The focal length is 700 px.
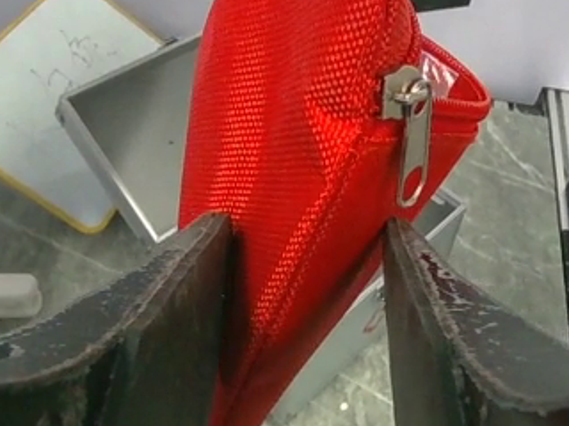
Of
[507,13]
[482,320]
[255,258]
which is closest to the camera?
[482,320]

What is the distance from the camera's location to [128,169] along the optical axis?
65.6cm

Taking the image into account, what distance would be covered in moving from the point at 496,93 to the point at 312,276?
95.1cm

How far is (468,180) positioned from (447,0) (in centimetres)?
49.3

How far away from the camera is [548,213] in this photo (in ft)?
2.739

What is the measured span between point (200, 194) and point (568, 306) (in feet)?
2.220

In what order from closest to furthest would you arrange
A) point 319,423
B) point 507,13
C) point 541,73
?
point 319,423 → point 507,13 → point 541,73

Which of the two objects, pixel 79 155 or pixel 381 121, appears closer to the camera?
pixel 381 121

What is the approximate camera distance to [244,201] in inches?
5.88

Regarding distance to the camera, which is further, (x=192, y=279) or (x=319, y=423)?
(x=319, y=423)

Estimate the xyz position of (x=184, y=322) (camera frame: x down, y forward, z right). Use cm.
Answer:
(1.7, 11.4, -1.6)

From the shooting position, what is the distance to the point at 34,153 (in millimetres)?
742

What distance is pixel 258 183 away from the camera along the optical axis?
0.145m

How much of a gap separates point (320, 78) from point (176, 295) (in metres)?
0.047

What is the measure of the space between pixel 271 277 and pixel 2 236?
69.8cm

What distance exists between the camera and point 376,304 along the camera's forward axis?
2.110 feet

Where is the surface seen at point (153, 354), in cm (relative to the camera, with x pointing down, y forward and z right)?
(1.9, 9.6, -1.7)

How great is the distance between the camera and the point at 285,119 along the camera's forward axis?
137 millimetres

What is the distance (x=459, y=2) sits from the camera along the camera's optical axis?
405 mm

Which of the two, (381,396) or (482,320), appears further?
(381,396)

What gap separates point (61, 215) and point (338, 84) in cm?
65.5

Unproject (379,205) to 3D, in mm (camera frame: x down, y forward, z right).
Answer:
(-2, 143, 20)

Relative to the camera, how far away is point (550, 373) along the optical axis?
72 mm
